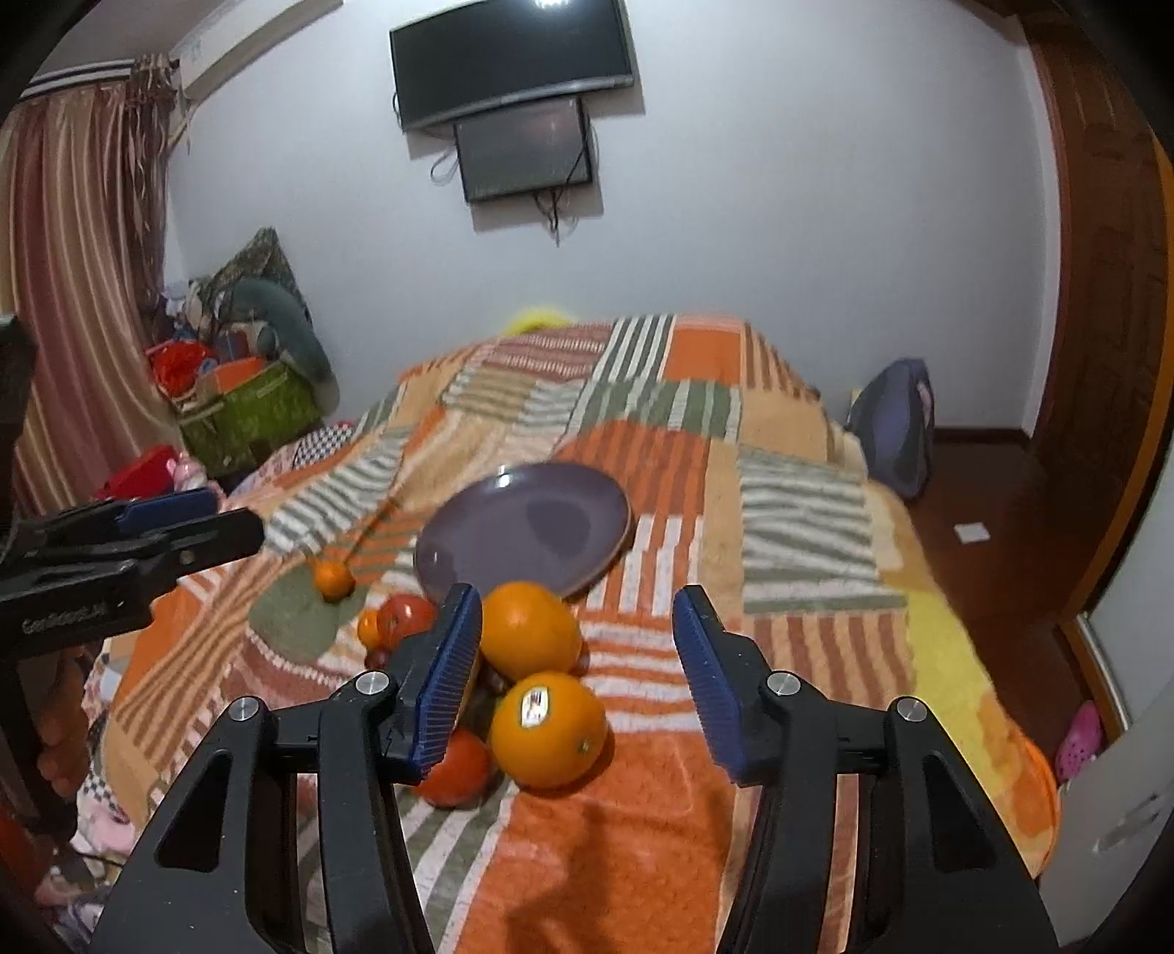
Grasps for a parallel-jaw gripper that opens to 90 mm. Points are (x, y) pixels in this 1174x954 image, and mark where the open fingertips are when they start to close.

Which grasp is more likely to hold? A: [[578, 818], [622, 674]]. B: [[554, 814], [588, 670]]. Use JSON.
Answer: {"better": "B", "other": "slips"}

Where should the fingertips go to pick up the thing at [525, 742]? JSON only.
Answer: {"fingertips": [[495, 704], [609, 770]]}

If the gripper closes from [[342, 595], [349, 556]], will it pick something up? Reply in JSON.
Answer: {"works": false, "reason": "slips"}

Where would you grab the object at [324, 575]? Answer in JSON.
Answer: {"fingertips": [[311, 581], [353, 572]]}

